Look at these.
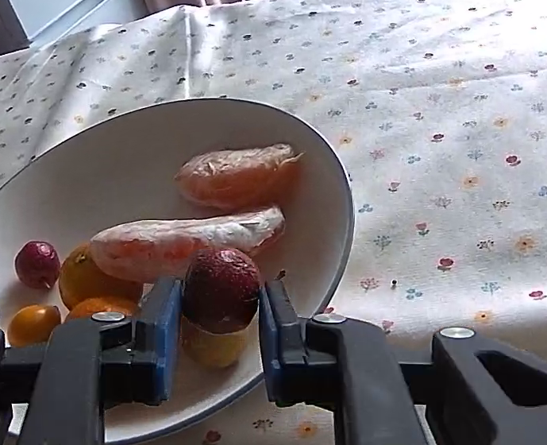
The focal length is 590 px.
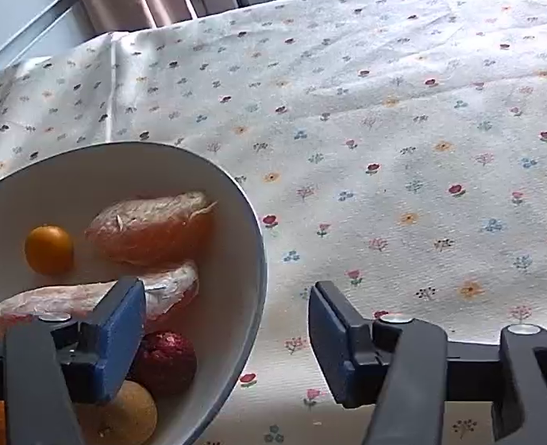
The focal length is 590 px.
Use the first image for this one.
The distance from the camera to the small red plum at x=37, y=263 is 281 millimeters.
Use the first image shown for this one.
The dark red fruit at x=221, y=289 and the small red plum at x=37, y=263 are 184 millimeters apart.
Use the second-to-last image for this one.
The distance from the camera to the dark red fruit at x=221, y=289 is 130 millimeters.
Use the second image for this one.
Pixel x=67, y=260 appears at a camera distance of 270 millimeters.
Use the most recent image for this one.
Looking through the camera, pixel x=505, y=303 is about 213 millimeters away.
